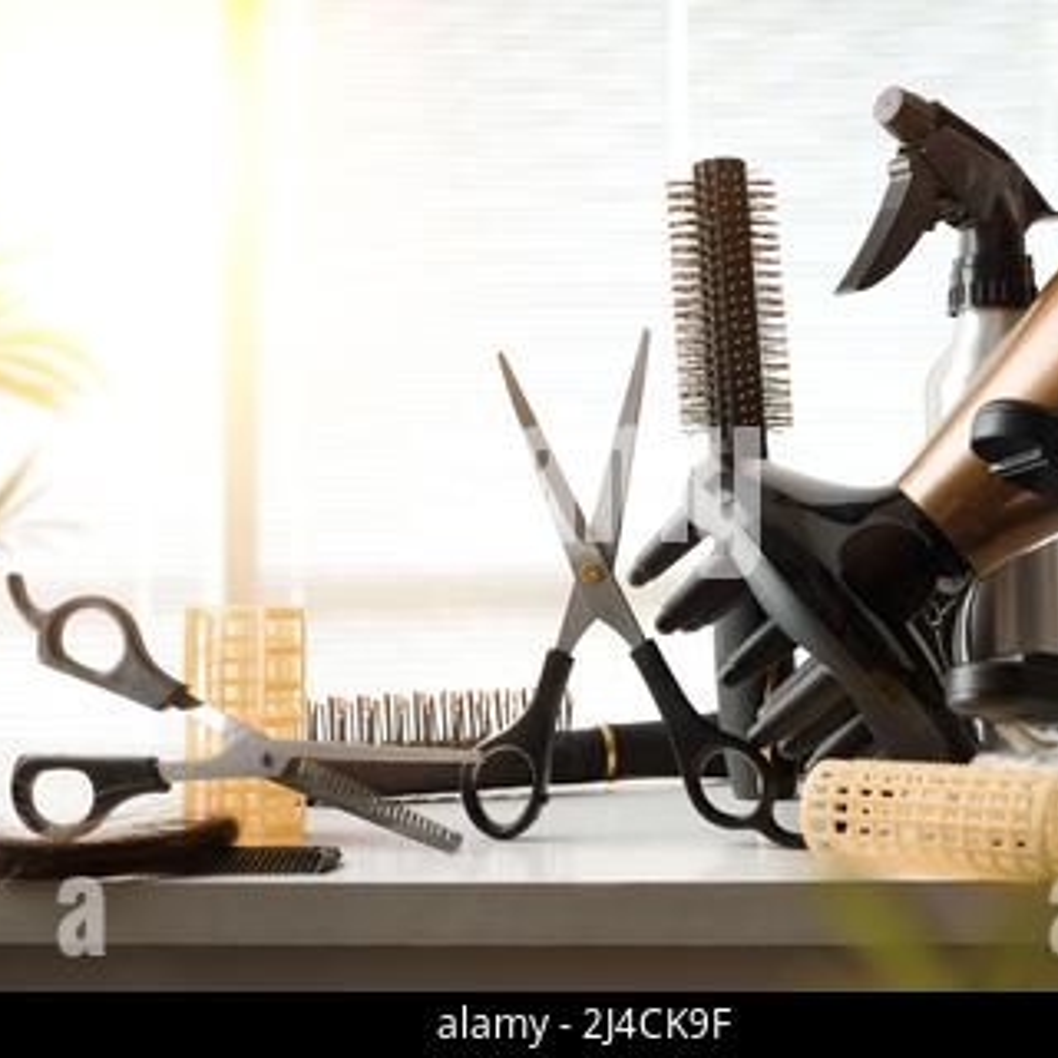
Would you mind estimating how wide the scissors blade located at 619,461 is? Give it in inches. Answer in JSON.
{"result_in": 0.3}
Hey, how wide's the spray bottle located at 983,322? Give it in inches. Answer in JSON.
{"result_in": 2.8}
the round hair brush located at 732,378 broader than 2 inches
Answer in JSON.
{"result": false}
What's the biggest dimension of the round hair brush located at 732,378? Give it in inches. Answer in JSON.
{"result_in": 8.7}
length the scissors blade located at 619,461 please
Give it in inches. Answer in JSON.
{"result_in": 3.2}
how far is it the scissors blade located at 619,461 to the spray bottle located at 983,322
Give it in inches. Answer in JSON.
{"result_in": 5.8}
